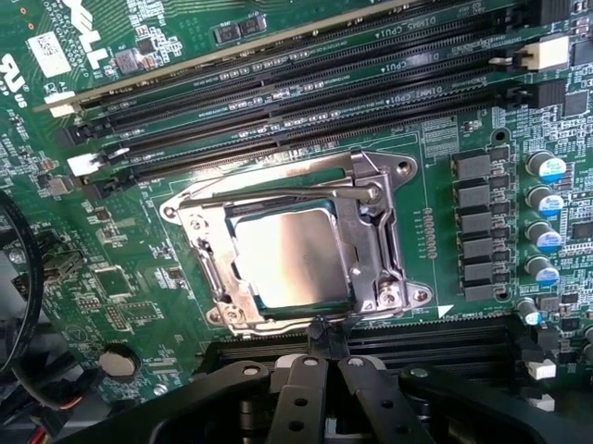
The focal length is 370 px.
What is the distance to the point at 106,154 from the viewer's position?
0.13m

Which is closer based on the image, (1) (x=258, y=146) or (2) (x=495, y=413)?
(2) (x=495, y=413)

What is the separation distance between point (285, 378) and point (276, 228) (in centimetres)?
5.5

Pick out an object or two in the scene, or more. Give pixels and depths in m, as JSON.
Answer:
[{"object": "green motherboard", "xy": [130, 268], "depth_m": 0.169}, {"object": "cpu", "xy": [292, 254], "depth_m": 0.142}, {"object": "round coin battery", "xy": [119, 362], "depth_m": 0.193}]

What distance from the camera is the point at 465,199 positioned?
12.4 centimetres

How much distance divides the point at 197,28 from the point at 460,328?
0.501ft

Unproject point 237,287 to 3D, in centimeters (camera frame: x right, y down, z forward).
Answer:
(-2.5, 2.6, 15.4)

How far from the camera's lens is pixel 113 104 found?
0.436ft

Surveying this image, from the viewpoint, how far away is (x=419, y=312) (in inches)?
6.14

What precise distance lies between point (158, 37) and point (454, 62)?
9.6 cm

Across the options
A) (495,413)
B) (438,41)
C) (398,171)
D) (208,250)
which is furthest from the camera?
(208,250)

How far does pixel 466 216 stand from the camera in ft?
0.41

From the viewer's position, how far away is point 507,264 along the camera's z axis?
140 mm

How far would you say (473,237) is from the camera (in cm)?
13.3

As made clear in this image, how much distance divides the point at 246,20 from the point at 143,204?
3.28 inches

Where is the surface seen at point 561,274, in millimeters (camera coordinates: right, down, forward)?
(102, 19, 139)

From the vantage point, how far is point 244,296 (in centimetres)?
15.6

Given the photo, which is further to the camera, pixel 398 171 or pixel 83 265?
pixel 83 265
